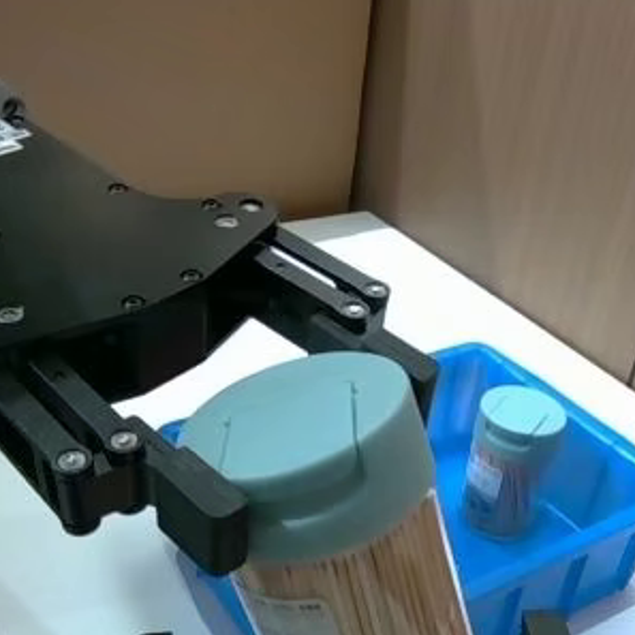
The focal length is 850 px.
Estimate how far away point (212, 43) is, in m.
0.76
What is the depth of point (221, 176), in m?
0.84
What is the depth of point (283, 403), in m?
0.17
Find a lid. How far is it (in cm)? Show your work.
Position in the image: (321, 441)
Edge pixels: (238, 487), (418, 415)
Span in the image = √((418 − 238)² + (487 − 415)²) = 194 px
Real span ≈ 3.7 cm
Distance = focal length × real span / span in the image = 850 × 3.7 / 194 = 16.2 cm
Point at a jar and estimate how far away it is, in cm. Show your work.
Position in the image: (349, 591)
Edge pixels: (243, 598), (441, 524)
Span in the image = √((441 − 243)² + (598 − 524)²) = 211 px
Real span ≈ 4.3 cm
Distance = focal length × real span / span in the image = 850 × 4.3 / 211 = 17.3 cm
